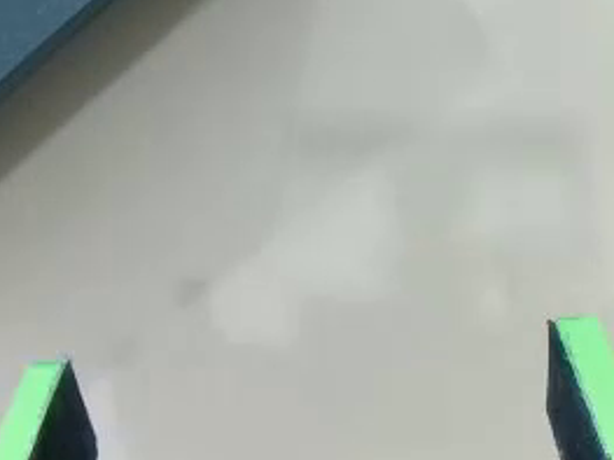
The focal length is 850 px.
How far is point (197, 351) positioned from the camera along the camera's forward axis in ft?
0.839

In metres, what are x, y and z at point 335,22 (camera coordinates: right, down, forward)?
(0.008, -0.061, 0.246)

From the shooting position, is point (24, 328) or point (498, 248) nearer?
point (498, 248)

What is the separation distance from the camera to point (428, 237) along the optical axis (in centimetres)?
24.4

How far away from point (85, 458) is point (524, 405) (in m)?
0.142

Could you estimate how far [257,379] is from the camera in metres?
0.253

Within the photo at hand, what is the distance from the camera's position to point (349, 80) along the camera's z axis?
0.808 feet

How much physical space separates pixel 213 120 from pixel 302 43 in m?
0.035

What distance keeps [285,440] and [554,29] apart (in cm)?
14.6

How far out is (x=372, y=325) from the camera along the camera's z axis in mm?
247

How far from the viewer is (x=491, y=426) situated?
0.242 meters

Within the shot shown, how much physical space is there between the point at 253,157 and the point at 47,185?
0.068 meters

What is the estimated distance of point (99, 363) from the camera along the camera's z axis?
261 mm

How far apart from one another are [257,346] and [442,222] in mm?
66

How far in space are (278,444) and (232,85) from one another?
0.359ft

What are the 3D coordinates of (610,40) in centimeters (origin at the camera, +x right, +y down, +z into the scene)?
(8.9, -5.4, 23.3)

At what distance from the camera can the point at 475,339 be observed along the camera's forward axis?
0.795ft

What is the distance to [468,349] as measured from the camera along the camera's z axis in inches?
9.56

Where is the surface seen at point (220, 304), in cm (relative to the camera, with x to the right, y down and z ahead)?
(-2.6, 2.3, 25.4)
